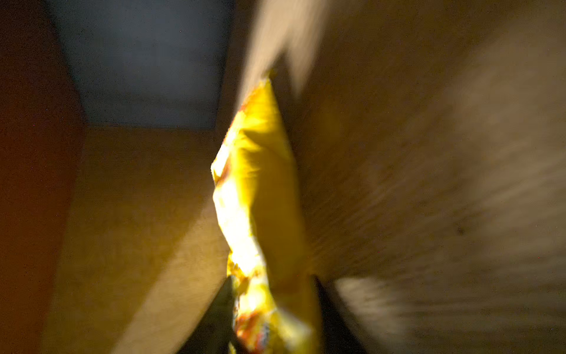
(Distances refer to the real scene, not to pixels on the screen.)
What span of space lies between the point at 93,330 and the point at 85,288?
29mm

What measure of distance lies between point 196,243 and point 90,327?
0.275 ft

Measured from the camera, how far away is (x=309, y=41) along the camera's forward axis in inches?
3.39

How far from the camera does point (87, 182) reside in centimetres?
19.2

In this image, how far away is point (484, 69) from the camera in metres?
0.04

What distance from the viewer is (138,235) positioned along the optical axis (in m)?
0.18

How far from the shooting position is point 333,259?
0.265 feet

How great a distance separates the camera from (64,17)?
0.17 m

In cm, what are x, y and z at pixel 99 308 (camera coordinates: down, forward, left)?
(9.3, 14.5, 12.7)

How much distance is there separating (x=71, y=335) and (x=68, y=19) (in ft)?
0.76

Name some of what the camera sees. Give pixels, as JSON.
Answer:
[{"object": "yellow packet", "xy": [260, 183]}]

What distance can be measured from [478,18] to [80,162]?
28.6cm

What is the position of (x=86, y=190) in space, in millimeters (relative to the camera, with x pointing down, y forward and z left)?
(16, 188, 177)

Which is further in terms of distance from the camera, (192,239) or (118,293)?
(192,239)

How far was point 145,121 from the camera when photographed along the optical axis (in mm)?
245

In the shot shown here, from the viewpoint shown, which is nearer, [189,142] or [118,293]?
[118,293]

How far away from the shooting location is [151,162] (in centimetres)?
22.5
